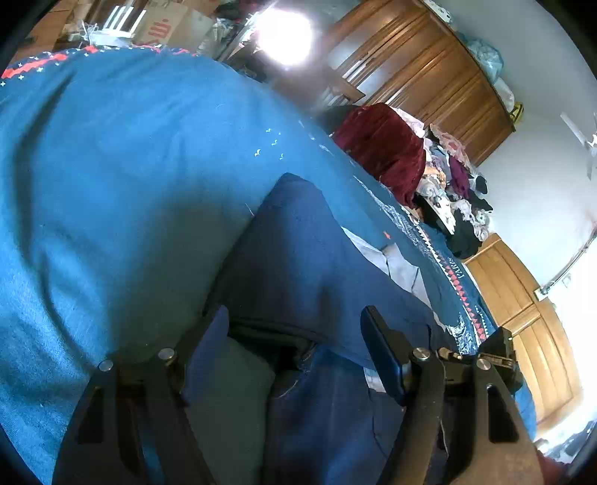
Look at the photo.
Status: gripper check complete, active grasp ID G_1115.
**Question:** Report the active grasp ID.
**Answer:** The active grasp ID is G_1115.

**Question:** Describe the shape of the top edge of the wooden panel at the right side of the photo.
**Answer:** Its top edge is gently curved.

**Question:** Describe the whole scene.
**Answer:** A tilted view shows a bed with a blue cover, with dark navy fabric lying on it between black gripper jaws. A pile of assorted clothes sits further back, near wooden furniture and a pale wall. A bright light shines near the top, with boxes and other clutter beside it.

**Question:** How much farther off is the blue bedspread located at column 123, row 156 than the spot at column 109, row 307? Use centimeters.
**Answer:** 4.5

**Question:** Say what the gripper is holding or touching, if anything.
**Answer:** A dark navy piece of fabric

